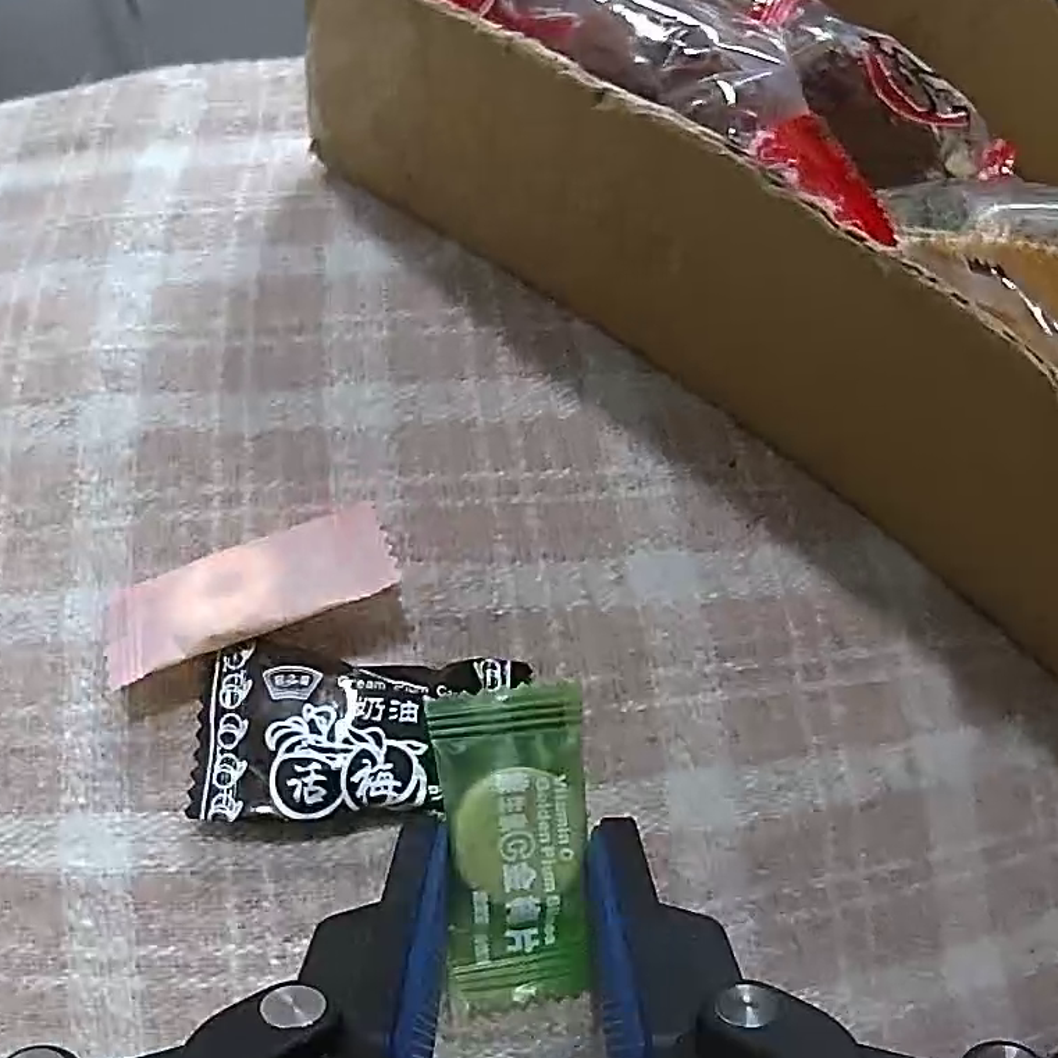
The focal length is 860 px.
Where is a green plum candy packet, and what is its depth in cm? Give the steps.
Location: (508, 751)
Edge pixels: (501, 691), (529, 1003)
Size in the image = √((529 - 501)² + (1003 - 691)²) = 313 px
Actual size ≈ 4.6 cm
Distance = focal length · actual size / size in the image = 860 · 4.6 / 313 = 12.6 cm
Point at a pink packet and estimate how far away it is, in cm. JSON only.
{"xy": [238, 594], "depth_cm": 12.6}
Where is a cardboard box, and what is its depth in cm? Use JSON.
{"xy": [592, 192], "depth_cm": 12.2}
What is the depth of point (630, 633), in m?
0.142
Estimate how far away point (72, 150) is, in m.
0.166
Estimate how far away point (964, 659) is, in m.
0.148
